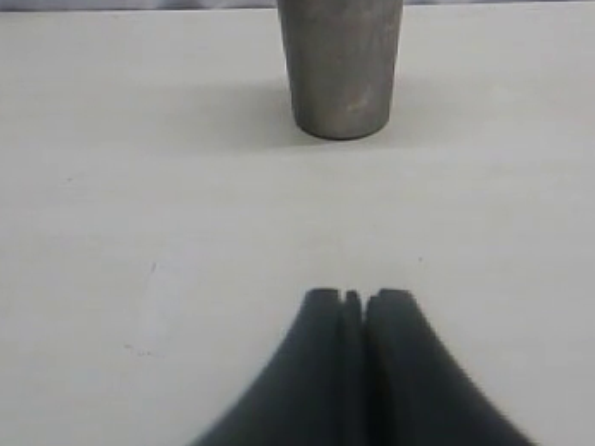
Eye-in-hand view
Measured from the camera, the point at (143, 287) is 0.418 meters away.
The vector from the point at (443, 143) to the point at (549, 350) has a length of 0.176 meters.
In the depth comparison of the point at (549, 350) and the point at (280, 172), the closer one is the point at (549, 350).
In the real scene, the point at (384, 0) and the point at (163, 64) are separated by 0.205 meters, point to point.
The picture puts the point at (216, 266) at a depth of 0.427 meters.
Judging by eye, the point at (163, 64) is 0.608 meters from the camera.
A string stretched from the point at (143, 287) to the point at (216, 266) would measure 0.036 meters.
